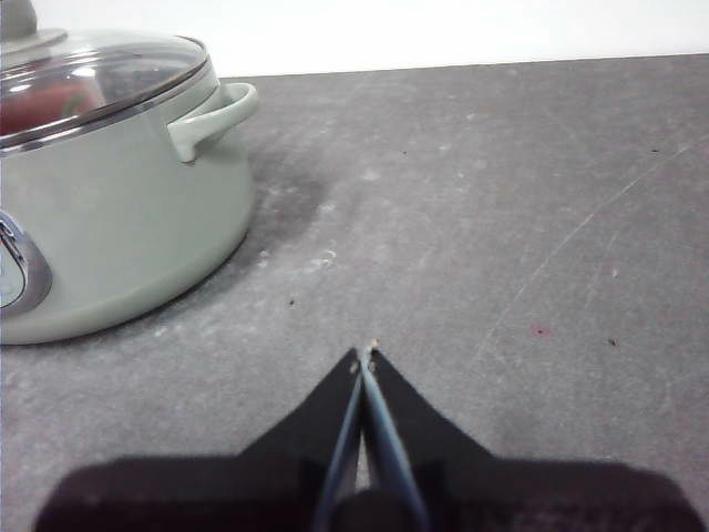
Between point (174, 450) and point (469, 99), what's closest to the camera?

Point (174, 450).

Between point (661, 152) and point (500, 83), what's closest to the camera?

Point (661, 152).

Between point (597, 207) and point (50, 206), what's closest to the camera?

Point (50, 206).

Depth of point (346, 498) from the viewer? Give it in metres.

0.097 m.

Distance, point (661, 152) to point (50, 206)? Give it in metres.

0.464 m.

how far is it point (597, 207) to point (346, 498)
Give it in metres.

0.348 m.

